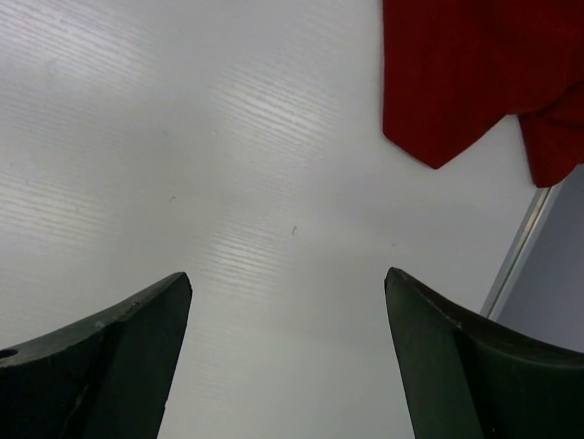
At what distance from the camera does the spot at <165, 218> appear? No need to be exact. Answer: 28 centimetres
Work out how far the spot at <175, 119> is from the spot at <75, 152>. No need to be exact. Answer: 7 centimetres
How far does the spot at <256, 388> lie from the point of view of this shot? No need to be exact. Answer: 32 centimetres
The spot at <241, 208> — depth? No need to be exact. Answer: 29 centimetres
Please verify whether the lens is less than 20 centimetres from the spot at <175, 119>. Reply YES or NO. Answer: NO
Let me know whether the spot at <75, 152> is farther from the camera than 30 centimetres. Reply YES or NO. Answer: NO
